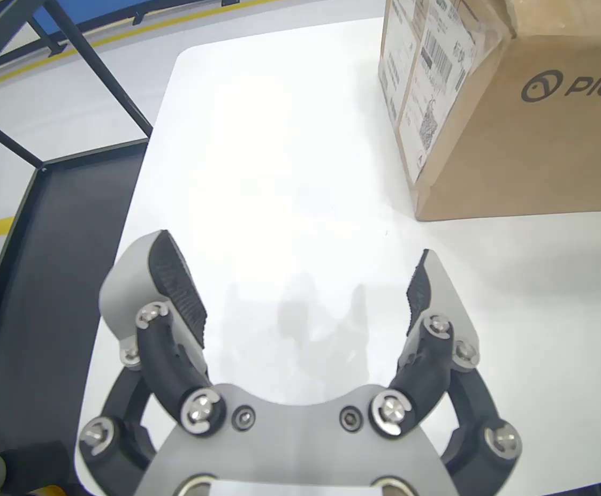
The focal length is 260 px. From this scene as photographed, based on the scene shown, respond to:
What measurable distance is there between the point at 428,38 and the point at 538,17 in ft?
0.295

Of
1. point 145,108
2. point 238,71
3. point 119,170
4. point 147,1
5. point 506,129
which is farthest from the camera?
point 147,1

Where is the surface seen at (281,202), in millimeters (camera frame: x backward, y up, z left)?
(-272, 49, 20)

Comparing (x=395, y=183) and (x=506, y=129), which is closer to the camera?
(x=506, y=129)

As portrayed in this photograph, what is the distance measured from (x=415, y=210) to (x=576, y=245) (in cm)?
14.8

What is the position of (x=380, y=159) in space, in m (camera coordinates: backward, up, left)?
(-0.280, 0.099, -0.088)

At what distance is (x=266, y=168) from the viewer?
29.3 cm

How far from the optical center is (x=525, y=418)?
17.7 cm

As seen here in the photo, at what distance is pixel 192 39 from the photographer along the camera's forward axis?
1.558 meters

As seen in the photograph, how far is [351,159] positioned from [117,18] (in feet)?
8.456

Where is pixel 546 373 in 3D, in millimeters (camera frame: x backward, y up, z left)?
(-185, -97, -188)

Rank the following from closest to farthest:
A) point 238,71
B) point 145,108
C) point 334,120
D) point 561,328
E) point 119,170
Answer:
point 561,328, point 334,120, point 238,71, point 119,170, point 145,108

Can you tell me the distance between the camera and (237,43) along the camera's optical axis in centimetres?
40.3

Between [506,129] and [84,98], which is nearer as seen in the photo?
[506,129]

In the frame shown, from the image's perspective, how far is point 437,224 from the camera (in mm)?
242

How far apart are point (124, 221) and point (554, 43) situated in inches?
26.74

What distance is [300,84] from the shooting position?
343 millimetres

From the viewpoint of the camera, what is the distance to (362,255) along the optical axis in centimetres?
23.8

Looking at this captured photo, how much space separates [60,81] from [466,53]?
8.074 ft

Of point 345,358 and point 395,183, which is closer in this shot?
point 345,358

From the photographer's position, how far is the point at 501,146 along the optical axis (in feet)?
0.528

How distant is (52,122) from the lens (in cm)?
138.5

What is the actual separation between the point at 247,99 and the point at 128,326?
1.162 feet
